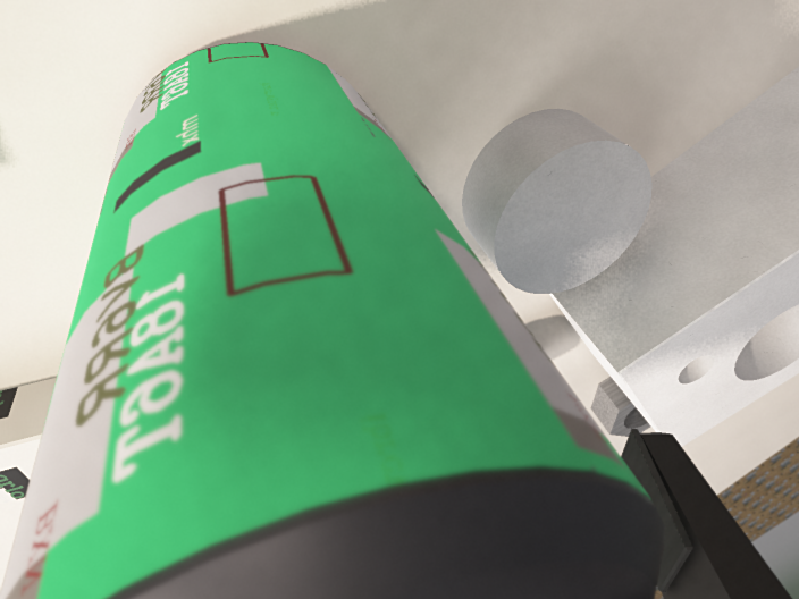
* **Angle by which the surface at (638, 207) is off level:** 0 degrees
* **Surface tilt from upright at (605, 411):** 0 degrees
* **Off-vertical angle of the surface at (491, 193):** 0 degrees
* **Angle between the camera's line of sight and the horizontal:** 48 degrees
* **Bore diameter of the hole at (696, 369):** 12 mm
